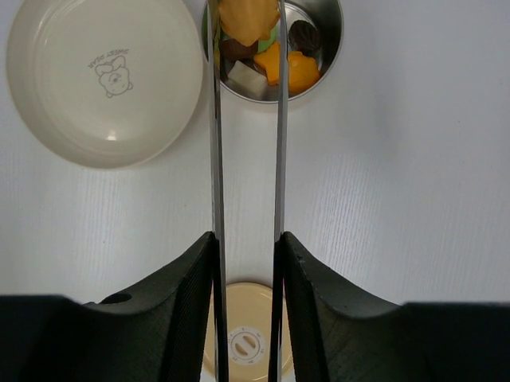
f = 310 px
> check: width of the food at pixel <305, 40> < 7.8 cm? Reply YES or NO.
YES
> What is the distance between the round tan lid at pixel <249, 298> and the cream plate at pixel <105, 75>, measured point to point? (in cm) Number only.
27.6
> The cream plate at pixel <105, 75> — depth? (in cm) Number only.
31.8
